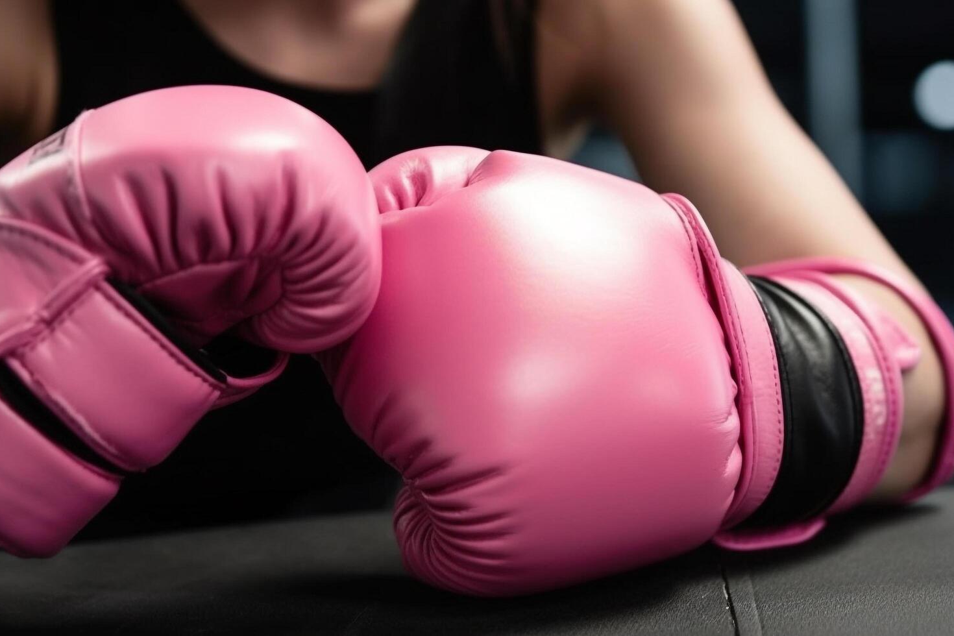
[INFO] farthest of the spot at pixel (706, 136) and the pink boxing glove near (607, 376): The spot at pixel (706, 136)
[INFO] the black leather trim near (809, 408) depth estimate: 63.8 cm
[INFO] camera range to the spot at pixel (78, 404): 52.4 cm
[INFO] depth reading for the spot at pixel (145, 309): 53.3 cm
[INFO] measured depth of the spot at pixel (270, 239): 53.4 cm
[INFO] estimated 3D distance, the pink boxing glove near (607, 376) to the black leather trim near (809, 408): 12.1 cm
